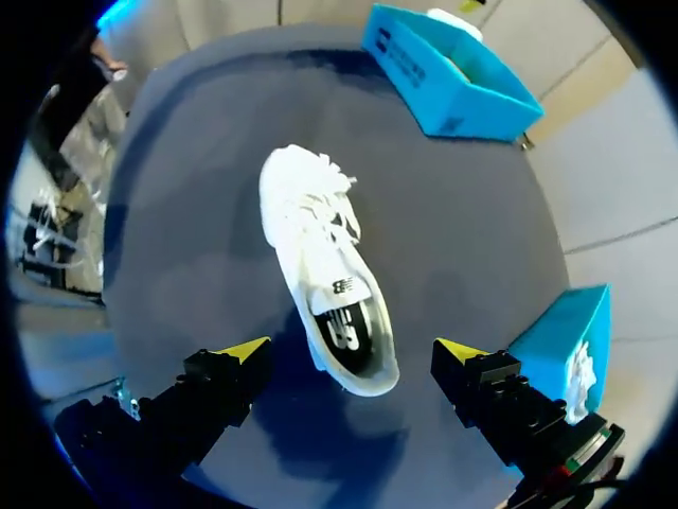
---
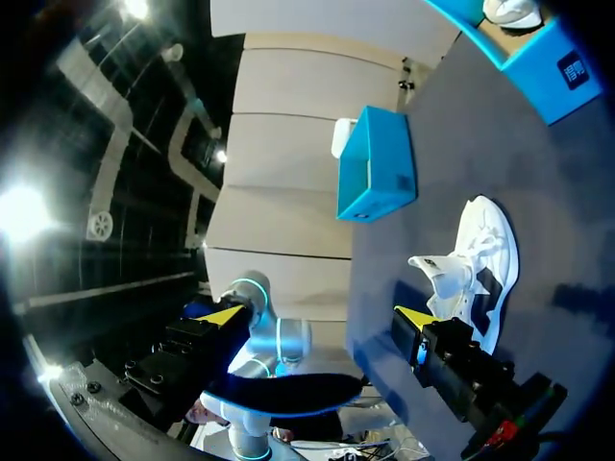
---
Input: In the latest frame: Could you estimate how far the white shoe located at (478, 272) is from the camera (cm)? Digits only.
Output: 21.3
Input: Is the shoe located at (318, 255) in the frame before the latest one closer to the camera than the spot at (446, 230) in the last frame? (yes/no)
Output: yes
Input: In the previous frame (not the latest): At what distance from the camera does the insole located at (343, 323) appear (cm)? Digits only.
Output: 18.6
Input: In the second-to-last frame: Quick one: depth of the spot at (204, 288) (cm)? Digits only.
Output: 24.5
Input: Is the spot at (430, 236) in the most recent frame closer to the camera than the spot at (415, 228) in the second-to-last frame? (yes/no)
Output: no
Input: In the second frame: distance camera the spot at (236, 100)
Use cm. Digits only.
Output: 166.9
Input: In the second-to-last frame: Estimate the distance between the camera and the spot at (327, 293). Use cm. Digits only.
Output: 17.7
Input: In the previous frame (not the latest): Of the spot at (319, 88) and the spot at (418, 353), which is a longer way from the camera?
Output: spot at (319, 88)
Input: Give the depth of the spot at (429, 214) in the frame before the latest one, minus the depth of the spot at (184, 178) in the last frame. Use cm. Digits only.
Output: -426.3
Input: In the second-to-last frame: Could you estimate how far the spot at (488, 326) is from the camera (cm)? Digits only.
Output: 30.9
